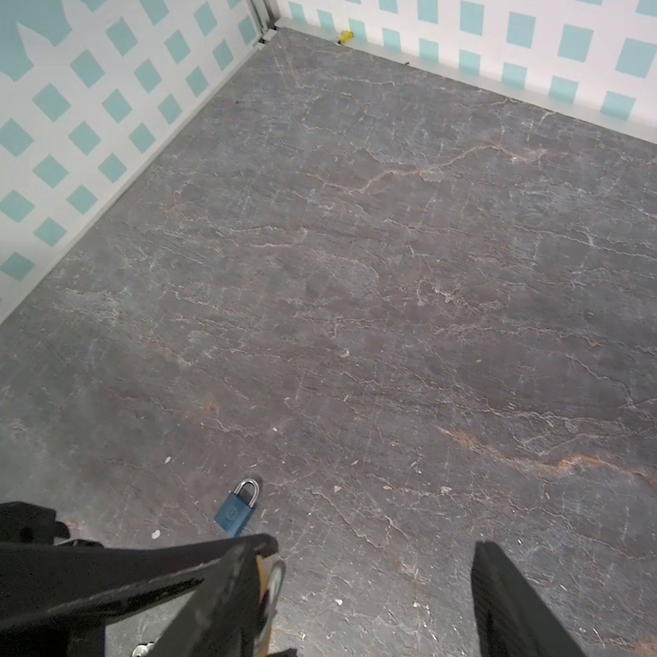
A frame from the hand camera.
how much distance between gripper fingers and the blue padlock located at 241,511
Report lengths in mm. Just the number. 274
